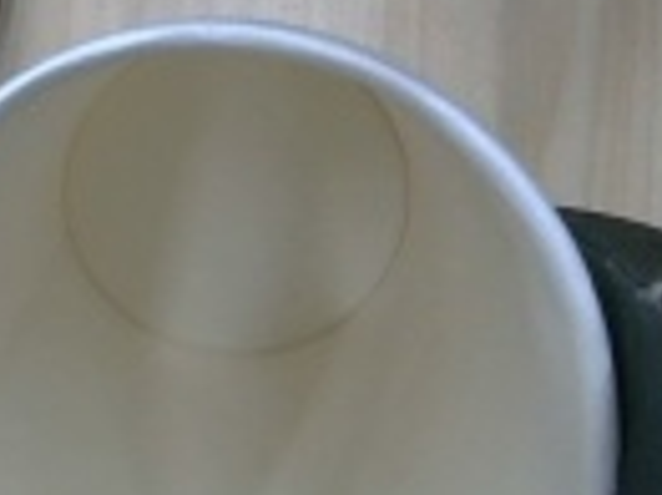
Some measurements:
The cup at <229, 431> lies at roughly 6.0 in from the camera.
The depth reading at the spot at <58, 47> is 9.8 in.
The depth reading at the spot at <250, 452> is 5.8 in.
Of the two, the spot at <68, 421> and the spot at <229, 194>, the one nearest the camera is the spot at <68, 421>.
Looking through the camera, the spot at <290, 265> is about 6.6 in away.
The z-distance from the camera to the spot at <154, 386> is 6.1 in.
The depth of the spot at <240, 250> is 6.5 in.
